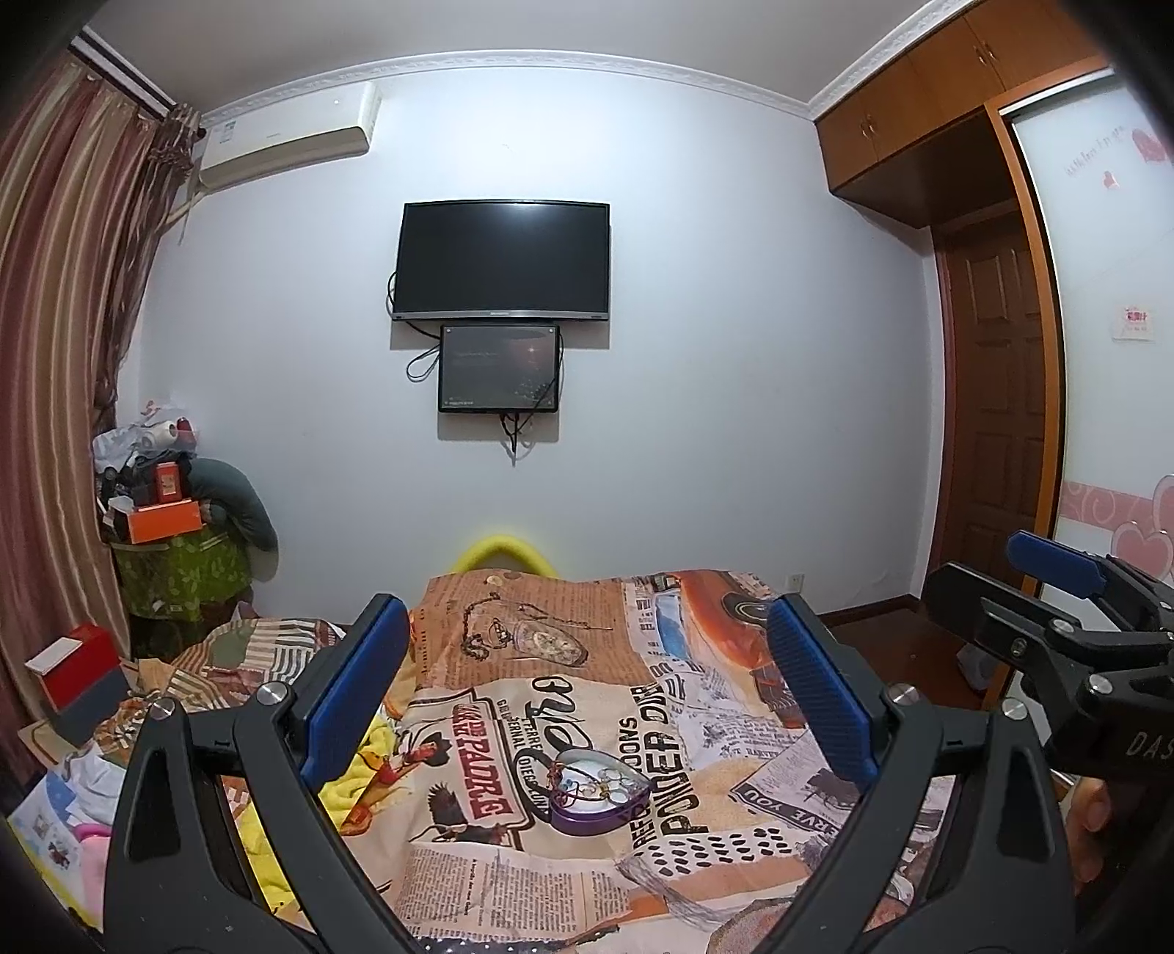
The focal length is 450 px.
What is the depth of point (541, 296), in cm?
141.5
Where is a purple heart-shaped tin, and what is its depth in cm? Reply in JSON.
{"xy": [600, 791], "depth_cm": 35.9}
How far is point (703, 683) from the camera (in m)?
0.610
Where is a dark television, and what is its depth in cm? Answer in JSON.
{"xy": [505, 261], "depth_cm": 138.0}
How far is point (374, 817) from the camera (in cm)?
31.8
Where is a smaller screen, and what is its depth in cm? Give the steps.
Pixel: (501, 369)
Endpoints: (438, 370), (560, 370)
Apparent size = 560 - 438 = 122 px
Actual size ≈ 40.5 cm
Distance from the camera = focal length * actual size / apparent size = 450 * 40.5 / 122 = 149.4 cm
